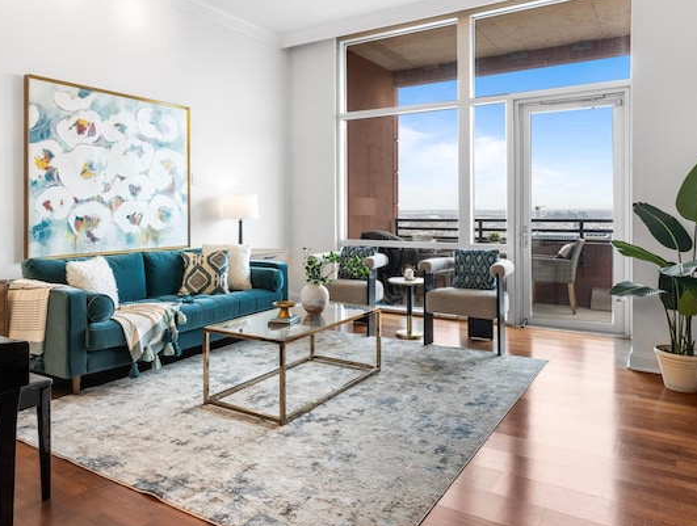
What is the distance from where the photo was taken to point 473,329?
4814 millimetres

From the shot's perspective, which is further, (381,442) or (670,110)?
(670,110)

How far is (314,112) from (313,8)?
3.95 ft

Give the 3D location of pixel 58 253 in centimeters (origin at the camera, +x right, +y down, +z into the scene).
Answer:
(-224, -7, 405)

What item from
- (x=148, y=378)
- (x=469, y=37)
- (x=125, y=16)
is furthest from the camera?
(x=469, y=37)

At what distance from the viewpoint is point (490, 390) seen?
3.40 metres

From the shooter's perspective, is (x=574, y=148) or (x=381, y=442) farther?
(x=574, y=148)

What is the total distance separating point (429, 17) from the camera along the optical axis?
5557 mm

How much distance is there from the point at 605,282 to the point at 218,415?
3.80 meters

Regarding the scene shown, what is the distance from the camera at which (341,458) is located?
246 centimetres

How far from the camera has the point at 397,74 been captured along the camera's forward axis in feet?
19.6

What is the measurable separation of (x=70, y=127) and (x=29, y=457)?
8.61 feet

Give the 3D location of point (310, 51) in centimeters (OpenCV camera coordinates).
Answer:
(-46, -254, 631)

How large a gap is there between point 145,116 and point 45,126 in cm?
92

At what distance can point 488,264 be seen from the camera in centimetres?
475

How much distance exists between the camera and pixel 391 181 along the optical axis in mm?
6065

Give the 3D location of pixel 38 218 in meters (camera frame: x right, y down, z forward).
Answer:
(-2.31, -0.33, 3.91)

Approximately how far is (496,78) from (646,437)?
3817 millimetres

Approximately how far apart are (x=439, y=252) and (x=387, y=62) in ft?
7.42

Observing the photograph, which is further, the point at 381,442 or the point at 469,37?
the point at 469,37

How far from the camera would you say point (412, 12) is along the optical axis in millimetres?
5521

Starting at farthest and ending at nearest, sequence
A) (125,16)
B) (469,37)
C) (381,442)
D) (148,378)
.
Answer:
(469,37) → (125,16) → (148,378) → (381,442)

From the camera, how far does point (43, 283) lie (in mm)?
3406
